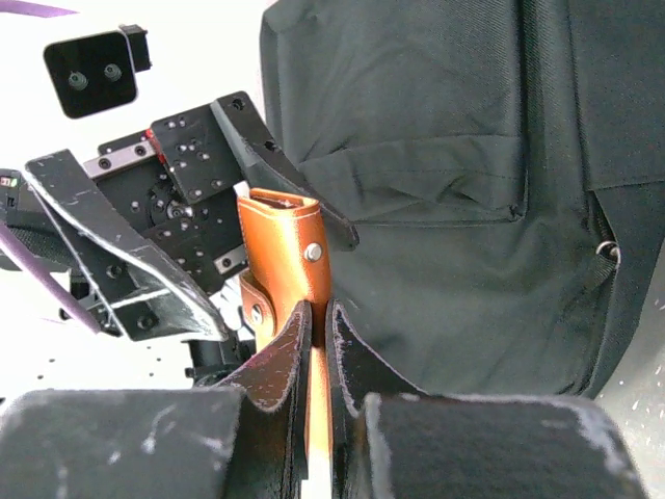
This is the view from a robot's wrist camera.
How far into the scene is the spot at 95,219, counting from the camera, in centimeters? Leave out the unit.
18.1
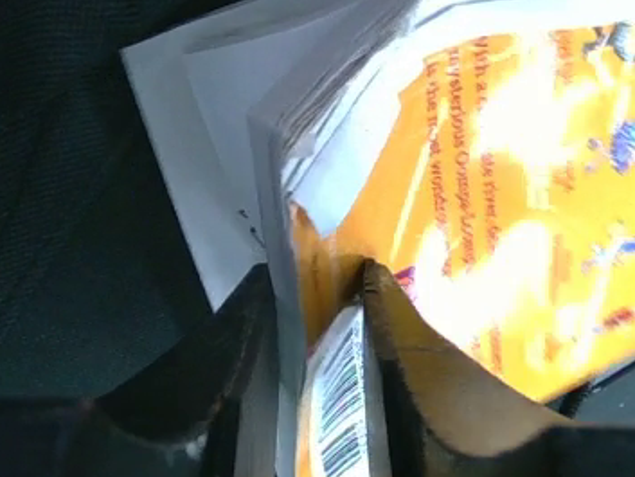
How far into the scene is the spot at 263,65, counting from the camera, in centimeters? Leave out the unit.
12.9
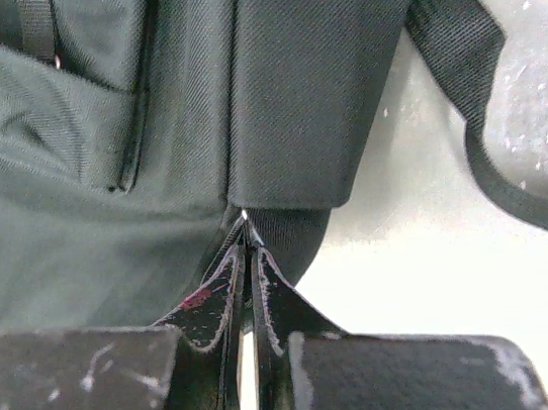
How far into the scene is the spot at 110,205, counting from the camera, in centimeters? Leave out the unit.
18.9
